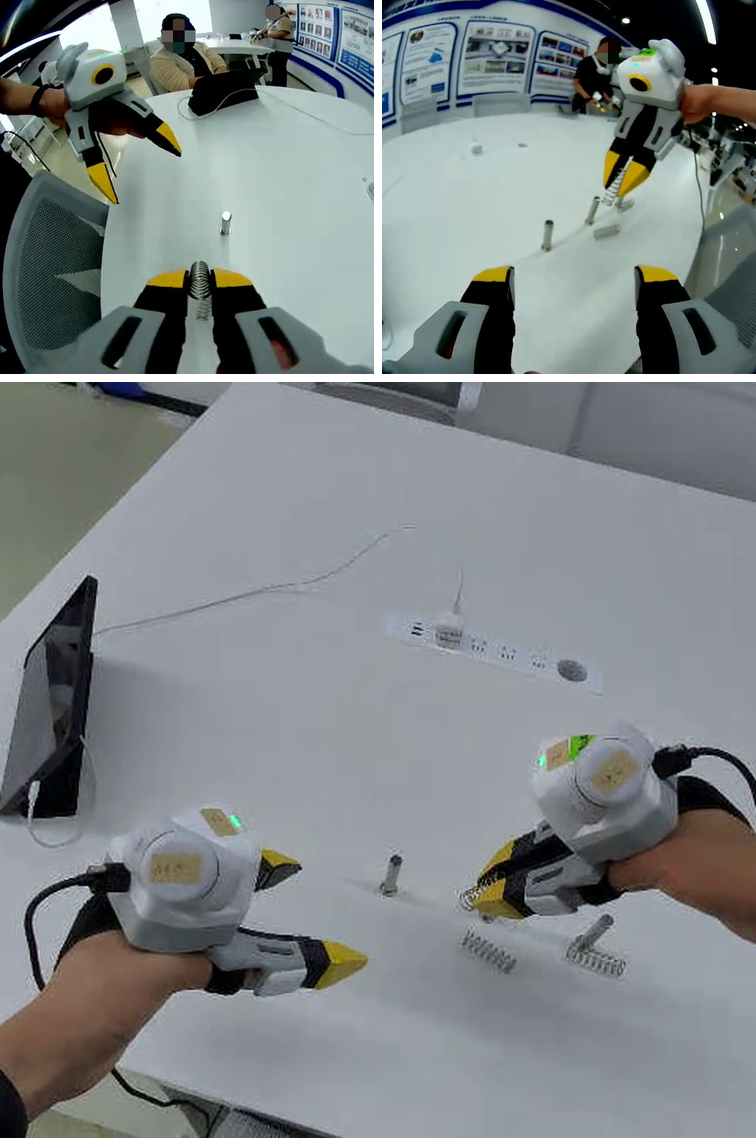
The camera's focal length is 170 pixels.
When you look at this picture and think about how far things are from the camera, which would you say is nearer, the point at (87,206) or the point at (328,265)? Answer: Between the point at (328,265) and the point at (87,206), the nearer to the camera turns out to be the point at (328,265).
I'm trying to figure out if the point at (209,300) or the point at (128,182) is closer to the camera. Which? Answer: In the depth comparison of the point at (209,300) and the point at (128,182), the closer one is the point at (209,300).
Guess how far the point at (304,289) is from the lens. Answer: Seen from the camera, the point at (304,289) lies at a depth of 15.8 cm.
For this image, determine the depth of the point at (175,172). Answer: From the viewpoint of this photo, the point at (175,172) is 32.0 cm away.
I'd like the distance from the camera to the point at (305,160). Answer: The point at (305,160) is at a depth of 28.2 cm.
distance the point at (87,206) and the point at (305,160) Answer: The direct distance between the point at (87,206) and the point at (305,160) works out to 45.3 cm.
